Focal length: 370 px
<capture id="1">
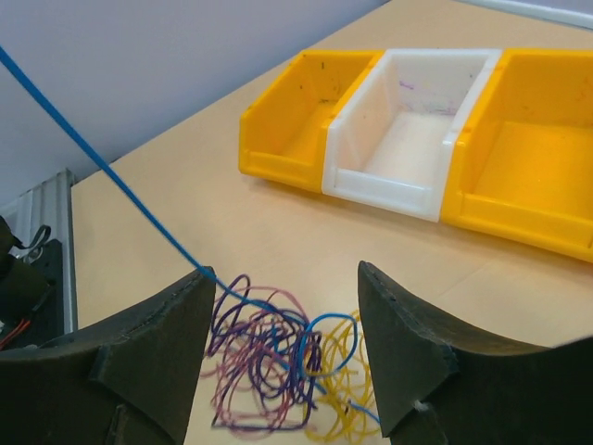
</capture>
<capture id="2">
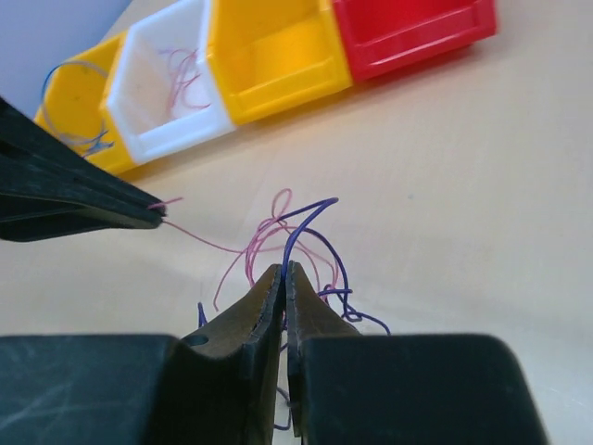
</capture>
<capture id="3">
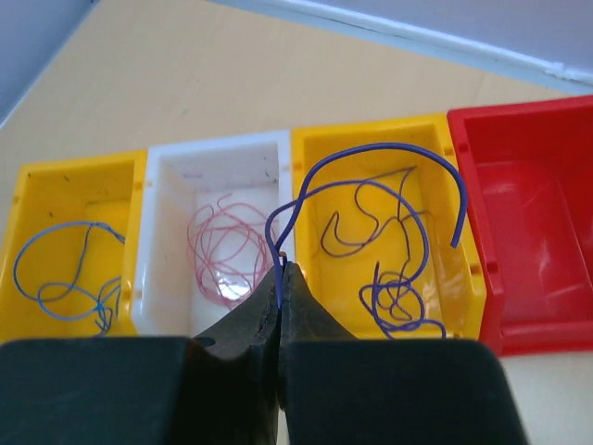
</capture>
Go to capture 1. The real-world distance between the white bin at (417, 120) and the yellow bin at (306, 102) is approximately 149 millimetres.
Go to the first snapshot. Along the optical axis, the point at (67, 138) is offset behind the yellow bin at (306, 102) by 126 millimetres.
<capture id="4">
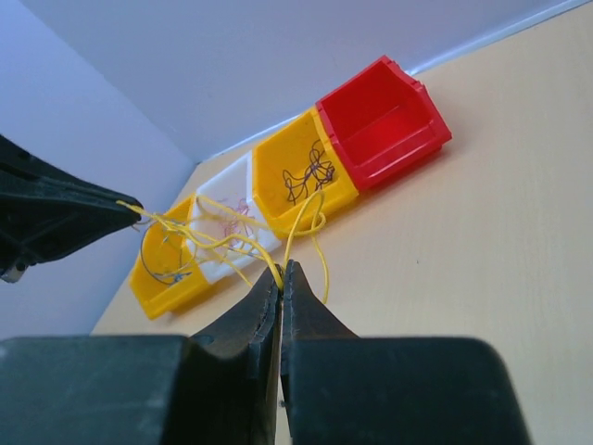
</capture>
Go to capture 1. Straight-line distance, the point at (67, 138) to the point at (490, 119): 641 millimetres.
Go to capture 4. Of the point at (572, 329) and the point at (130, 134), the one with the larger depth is the point at (130, 134).
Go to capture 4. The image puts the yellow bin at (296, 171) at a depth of 600 millimetres.
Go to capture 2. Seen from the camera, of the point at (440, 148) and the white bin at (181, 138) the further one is the white bin at (181, 138).
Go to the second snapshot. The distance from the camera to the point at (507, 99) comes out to 283 millimetres.
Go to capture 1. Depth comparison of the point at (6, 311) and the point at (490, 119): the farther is the point at (6, 311).
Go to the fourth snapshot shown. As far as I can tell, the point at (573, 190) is 310 millimetres from the camera.
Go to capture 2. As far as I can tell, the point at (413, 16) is 367 millimetres from the camera.
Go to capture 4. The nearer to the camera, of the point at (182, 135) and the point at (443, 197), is the point at (443, 197).
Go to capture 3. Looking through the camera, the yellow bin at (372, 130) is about 283 millimetres away.
